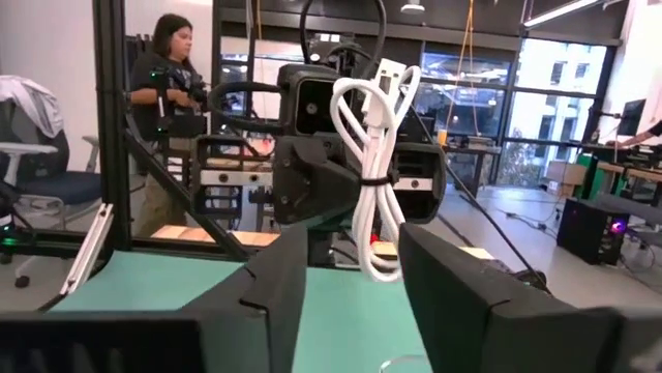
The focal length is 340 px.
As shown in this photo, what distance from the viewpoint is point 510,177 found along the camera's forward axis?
14.702ft

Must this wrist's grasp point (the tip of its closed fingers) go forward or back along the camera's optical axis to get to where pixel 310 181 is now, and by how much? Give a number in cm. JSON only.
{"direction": "forward", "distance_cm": 10.8}

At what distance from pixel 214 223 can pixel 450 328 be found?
0.59 metres

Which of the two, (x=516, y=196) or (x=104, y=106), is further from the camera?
(x=516, y=196)

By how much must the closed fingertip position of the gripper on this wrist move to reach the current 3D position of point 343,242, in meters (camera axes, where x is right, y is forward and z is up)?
(0.018, 0.541, -0.097)

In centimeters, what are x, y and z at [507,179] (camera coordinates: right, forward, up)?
(239.8, 449.1, 4.5)

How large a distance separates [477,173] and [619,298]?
2.11 metres

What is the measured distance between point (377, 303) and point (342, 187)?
37.9cm

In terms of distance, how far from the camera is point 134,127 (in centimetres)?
58.4

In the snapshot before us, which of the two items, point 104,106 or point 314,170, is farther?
point 104,106

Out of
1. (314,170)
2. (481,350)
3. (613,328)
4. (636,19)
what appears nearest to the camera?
(613,328)

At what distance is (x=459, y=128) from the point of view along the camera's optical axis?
13.746 feet

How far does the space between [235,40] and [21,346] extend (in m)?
4.01

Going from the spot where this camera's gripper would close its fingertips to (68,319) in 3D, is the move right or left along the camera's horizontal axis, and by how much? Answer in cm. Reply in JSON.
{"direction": "left", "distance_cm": 3.7}

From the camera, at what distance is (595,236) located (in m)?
2.76

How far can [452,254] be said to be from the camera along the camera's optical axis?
0.08 m

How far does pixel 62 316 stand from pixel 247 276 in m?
0.04

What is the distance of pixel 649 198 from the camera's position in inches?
120.72

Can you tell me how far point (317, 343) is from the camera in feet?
1.38

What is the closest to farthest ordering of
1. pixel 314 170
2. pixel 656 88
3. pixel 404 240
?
pixel 404 240, pixel 314 170, pixel 656 88

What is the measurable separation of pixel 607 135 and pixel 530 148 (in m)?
0.93

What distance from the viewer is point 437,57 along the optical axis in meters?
4.02

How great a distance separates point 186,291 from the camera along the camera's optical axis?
506mm

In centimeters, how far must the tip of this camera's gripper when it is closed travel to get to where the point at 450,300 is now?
4.0

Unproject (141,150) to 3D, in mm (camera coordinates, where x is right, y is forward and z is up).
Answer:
(-323, 574, 56)

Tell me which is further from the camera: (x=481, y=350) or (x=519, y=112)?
(x=519, y=112)

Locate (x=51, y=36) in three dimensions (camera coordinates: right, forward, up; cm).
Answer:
(-229.4, 274.1, 120.5)
